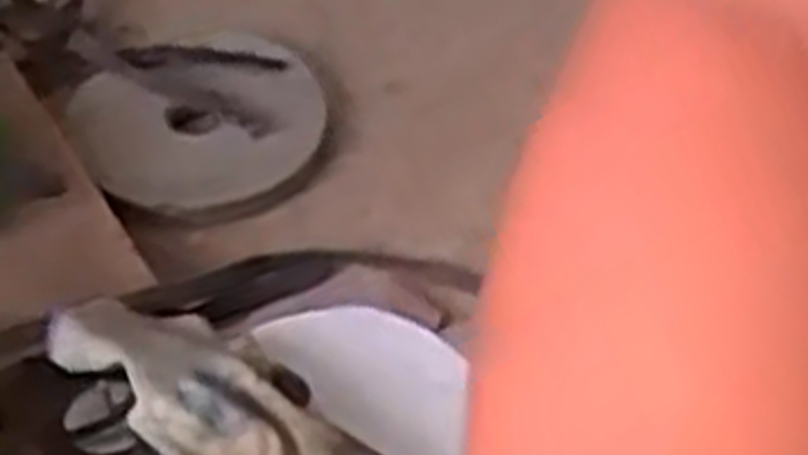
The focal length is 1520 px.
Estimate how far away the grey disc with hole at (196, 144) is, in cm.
96.0
